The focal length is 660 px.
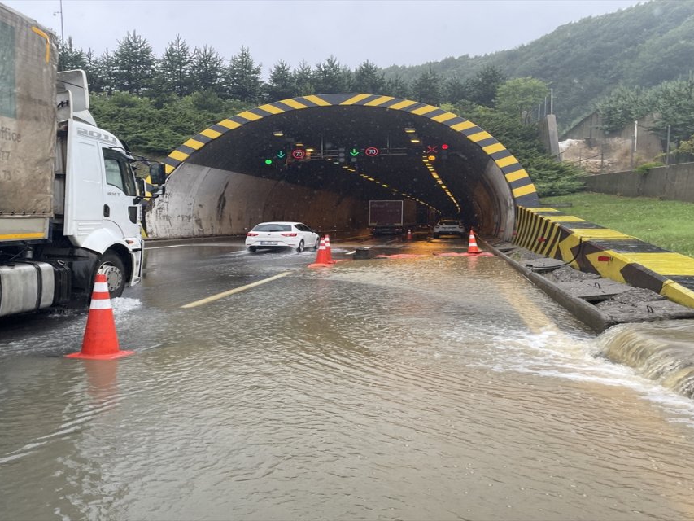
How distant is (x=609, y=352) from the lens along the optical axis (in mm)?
6892

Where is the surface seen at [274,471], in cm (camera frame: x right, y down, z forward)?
(-40, 115, 354)

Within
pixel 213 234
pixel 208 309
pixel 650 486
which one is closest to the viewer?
pixel 650 486

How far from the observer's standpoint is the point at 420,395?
5163 mm

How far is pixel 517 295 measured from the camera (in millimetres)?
11668

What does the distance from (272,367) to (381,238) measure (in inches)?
1489

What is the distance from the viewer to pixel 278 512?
3.06 meters

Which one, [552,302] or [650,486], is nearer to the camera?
[650,486]

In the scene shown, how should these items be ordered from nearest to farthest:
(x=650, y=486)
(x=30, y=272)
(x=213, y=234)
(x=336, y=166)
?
1. (x=650, y=486)
2. (x=30, y=272)
3. (x=213, y=234)
4. (x=336, y=166)

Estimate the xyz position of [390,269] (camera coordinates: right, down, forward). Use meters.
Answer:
(1.09, 0.22, 16.82)

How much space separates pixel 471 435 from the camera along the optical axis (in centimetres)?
424

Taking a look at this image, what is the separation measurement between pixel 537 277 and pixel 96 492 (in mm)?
11513

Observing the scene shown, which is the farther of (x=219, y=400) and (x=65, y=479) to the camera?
(x=219, y=400)

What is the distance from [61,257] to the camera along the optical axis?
900 cm

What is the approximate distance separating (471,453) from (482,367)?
7.43 ft

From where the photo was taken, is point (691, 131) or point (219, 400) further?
point (691, 131)

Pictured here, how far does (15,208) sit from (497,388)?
5.89 meters

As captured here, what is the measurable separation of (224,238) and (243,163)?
14.2 feet

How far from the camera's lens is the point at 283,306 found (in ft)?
32.7

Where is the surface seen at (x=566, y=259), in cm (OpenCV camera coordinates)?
(493, -3, 1537)

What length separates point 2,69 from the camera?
725cm

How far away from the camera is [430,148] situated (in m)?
36.4

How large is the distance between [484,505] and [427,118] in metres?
27.8
